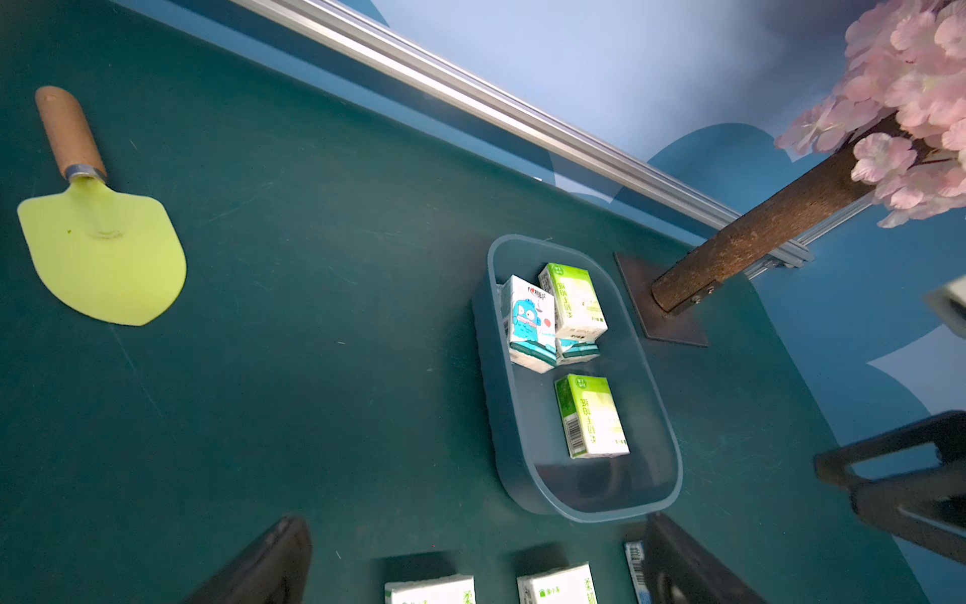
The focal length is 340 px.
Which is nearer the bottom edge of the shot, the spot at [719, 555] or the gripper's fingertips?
the spot at [719, 555]

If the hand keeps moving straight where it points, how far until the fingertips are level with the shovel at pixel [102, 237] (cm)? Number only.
15.9

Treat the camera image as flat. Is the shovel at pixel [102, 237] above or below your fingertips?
above

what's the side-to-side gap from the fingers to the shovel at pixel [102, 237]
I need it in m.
left: 0.247

